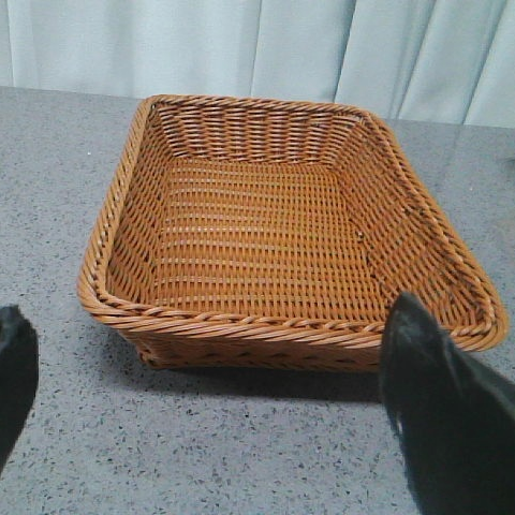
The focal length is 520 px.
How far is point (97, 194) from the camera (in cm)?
49.1
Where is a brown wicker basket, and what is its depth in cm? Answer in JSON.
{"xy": [261, 233], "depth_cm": 44.4}
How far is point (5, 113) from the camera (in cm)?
63.0
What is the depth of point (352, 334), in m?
0.27
